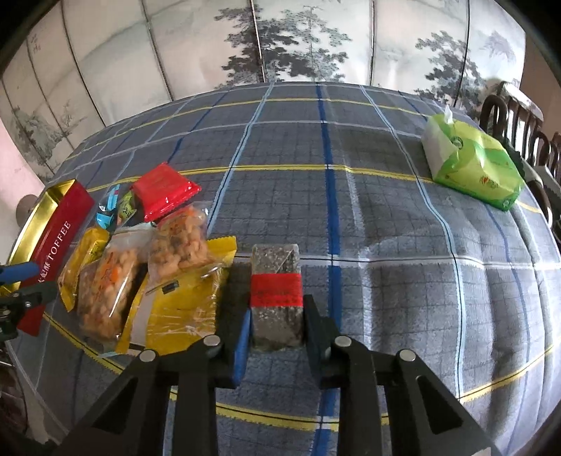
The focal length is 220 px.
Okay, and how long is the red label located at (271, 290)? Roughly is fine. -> roughly 3 centimetres
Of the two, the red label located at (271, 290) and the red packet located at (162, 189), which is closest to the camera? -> the red label
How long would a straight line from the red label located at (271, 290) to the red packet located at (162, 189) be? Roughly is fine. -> roughly 16 centimetres
